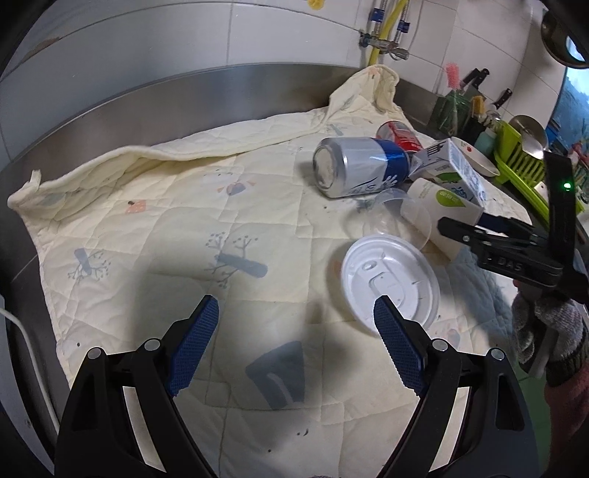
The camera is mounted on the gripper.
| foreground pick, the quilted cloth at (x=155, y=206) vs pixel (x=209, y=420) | Pixel (x=209, y=420). |
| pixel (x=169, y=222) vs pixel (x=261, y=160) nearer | Pixel (x=169, y=222). |
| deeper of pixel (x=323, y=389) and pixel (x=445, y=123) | Pixel (x=445, y=123). |
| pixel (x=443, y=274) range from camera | 8.1 inches. |
